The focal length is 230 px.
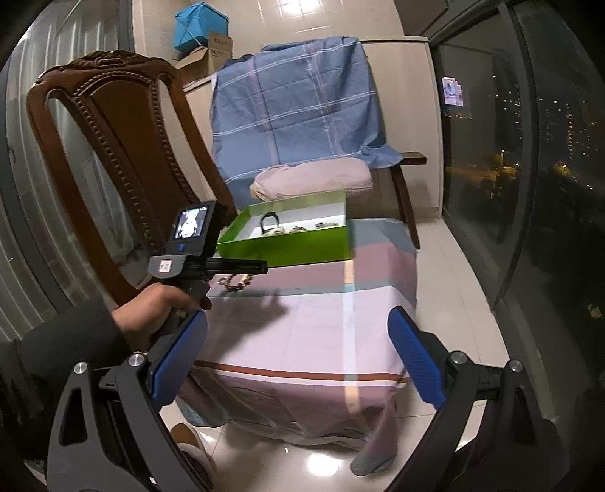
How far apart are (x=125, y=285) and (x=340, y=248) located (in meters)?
0.394

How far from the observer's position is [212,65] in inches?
43.54

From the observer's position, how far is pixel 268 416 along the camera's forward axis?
31.9 cm

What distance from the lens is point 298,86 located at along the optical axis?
103.5cm

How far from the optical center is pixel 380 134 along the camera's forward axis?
1079 millimetres

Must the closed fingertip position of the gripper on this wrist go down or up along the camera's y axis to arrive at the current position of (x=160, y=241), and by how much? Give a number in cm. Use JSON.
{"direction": "up", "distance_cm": 4.5}

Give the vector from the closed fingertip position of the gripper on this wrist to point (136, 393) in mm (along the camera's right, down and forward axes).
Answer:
(-55, 12, -79)

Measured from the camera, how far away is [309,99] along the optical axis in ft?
3.489

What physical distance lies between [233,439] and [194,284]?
0.564 m

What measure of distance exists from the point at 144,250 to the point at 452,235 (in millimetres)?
1386

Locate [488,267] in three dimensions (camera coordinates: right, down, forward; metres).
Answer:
(0.800, 0.093, 0.740)

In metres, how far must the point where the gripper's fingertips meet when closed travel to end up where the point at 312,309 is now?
0.235

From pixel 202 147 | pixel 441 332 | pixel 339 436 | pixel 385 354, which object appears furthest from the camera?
pixel 441 332

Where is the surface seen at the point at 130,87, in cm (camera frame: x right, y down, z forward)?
(-37.6, -35.3, 32.1)

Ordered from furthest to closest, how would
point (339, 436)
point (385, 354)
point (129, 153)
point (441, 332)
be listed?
1. point (441, 332)
2. point (129, 153)
3. point (339, 436)
4. point (385, 354)

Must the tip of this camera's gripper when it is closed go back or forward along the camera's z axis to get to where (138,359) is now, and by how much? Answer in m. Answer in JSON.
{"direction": "back", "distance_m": 0.063}

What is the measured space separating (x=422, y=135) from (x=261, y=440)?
4.979 ft

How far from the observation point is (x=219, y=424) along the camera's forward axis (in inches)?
15.00

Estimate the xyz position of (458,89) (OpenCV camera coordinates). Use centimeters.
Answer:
(75.4, -74.0, 71.4)

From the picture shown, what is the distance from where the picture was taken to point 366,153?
3.523 feet

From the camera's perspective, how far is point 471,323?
64.5 centimetres

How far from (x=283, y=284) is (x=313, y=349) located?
0.156 m

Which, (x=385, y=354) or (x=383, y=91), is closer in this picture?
(x=385, y=354)

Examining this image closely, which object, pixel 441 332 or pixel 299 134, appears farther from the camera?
pixel 299 134

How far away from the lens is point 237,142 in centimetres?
119.9

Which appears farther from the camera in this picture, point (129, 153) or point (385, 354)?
point (129, 153)

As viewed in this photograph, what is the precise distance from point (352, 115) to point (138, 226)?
1108mm
